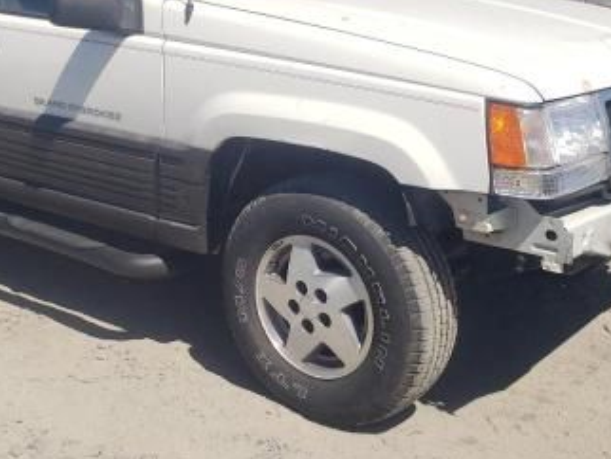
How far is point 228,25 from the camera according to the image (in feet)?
11.4

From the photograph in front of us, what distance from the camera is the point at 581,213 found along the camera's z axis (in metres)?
3.14

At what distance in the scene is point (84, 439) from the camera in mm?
3472

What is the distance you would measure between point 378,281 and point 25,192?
5.95 ft

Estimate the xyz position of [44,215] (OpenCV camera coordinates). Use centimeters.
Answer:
(-127, -7, 473)

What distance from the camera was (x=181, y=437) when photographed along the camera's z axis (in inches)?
138

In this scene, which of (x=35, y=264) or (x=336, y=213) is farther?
(x=35, y=264)

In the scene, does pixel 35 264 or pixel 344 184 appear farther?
pixel 35 264

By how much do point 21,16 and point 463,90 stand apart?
6.78 ft

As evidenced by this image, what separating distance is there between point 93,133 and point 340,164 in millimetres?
1098

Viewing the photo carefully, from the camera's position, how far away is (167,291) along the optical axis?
4.86m

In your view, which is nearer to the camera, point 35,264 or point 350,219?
point 350,219

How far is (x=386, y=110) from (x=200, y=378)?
1420mm

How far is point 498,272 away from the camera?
12.2 feet

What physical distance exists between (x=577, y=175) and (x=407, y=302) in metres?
0.68

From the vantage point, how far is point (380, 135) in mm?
3132

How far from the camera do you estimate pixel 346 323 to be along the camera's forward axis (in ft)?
11.3

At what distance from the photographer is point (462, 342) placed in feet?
13.9

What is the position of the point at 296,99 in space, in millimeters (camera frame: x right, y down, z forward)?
(-29, -441, 3315)

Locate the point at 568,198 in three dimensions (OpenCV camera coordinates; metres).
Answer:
(0.82, -0.10, 3.12)

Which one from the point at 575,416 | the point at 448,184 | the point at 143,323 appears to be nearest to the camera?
the point at 448,184

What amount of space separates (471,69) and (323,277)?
2.96ft

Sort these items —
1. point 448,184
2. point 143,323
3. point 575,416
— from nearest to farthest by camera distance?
point 448,184 → point 575,416 → point 143,323
